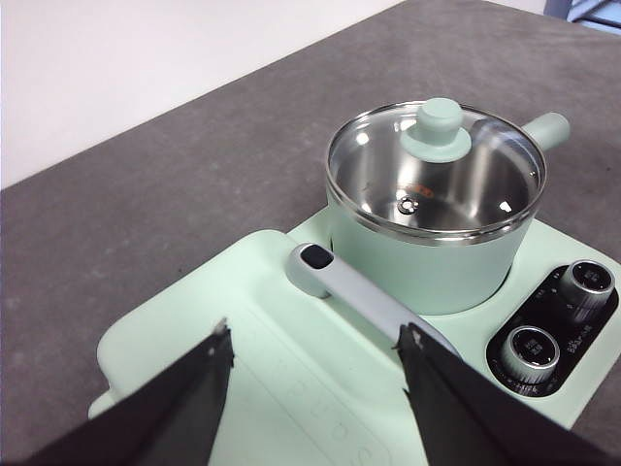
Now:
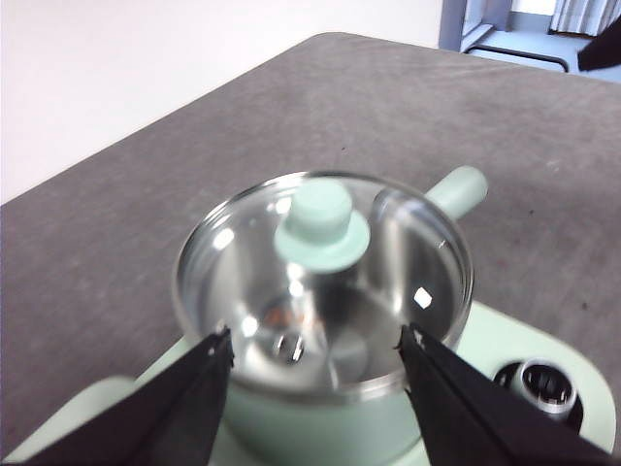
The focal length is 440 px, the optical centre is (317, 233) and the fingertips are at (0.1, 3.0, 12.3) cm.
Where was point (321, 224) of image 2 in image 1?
[440, 126]
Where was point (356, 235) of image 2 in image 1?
[461, 142]
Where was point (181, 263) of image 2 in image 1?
[331, 147]
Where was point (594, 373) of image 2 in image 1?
out of view
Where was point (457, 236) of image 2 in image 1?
[540, 157]
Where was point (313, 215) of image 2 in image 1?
[435, 119]
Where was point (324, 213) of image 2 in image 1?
[443, 119]
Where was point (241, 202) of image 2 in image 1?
[374, 116]
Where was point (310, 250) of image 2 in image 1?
[426, 147]
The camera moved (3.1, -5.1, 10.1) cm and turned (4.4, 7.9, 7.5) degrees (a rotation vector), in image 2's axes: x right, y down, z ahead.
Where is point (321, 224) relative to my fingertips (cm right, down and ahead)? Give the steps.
Same point in image 1: (440, 126)
Lens distortion: small
Without the rotation = (440, 126) rotated by (-4.4, -7.9, -7.5) degrees = (363, 153)
Shift in y = 153 - 224 = -71 px
Pixels from centre = 153 - 233 = -80 px
Depth = (focal length * move down - pixels from centre * move ahead) / shift = (440 * (-5.1) - (-80) * 10.1) / (-71) = (-2244 - (-808)) / (-71) = -1436 / (-71) = 20.2 cm
Right of the camera = (x - centre x) * depth / focal length = (321 - 317) * 20.2 / 440 = 0.2 cm
Down from the camera = (y - centre y) * depth / focal length = (224 - 233) * 20.2 / 440 = -0.4 cm
Offset = (right, down, depth) - fingertips = (0.2, -0.4, 20.2) - (0.1, 3.0, 12.3) = (0.1, -3.4, 7.9) cm
Between the fingers? no
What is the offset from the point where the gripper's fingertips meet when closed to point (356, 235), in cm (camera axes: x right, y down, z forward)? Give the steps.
Same point in image 1: (461, 142)
Lens distortion: small
Without the rotation = (461, 142) rotated by (-4.4, -7.9, -7.5) degrees = (385, 166)
Shift in y = 166 - 235 = -69 px
Pixels from centre = 166 - 233 = -67 px
Depth = (focal length * move down - pixels from centre * move ahead) / shift = (440 * (-5.1) - (-67) * 10.1) / (-69) = (-2244 - (-676.7)) / (-69) = -1567.3 / (-69) = 22.7 cm
Right of the camera = (x - centre x) * depth / focal length = (356 - 317) * 22.7 / 440 = 2.0 cm
Down from the camera = (y - centre y) * depth / focal length = (235 - 233) * 22.7 / 440 = 0.1 cm
Offset = (right, down, depth) - fingertips = (2.0, 0.1, 22.7) - (0.1, 3.0, 12.3) = (1.9, -2.9, 10.4) cm
Between the fingers? no
